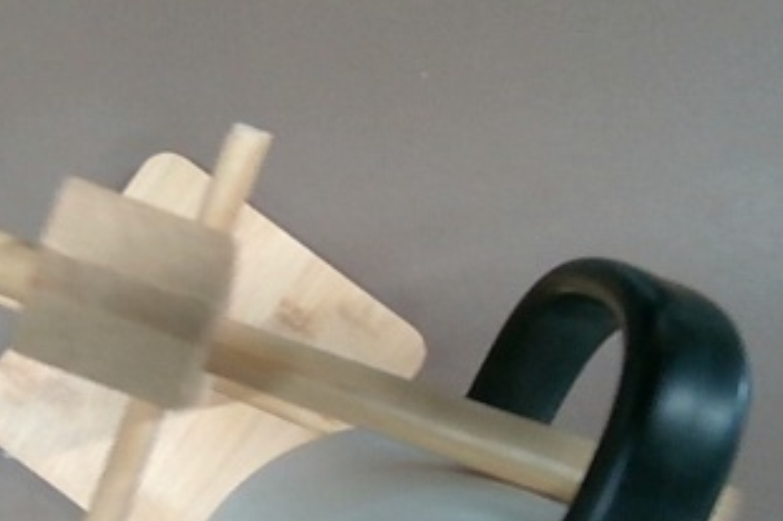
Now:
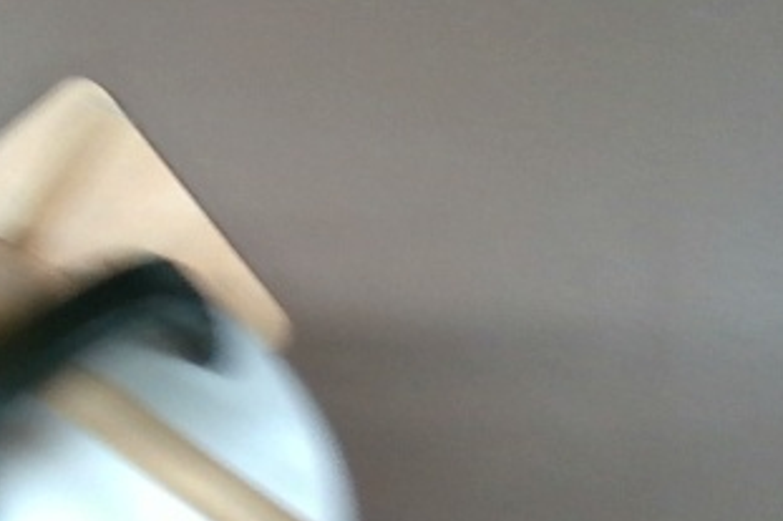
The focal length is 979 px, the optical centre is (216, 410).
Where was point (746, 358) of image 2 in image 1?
out of view
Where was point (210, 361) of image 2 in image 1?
moved
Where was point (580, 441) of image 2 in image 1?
[761, 383]
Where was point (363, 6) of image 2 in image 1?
[417, 7]
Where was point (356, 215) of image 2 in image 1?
[464, 213]
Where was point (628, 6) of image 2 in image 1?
out of view
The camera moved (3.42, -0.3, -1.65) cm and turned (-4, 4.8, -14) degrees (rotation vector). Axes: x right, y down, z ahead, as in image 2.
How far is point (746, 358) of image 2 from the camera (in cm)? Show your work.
Match in image 1: out of view, so can't triangulate
Depth ≈ 50.5 cm
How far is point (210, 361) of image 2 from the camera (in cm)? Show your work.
Match in image 1: it moved, so can't triangulate
Depth ≈ 19.0 cm
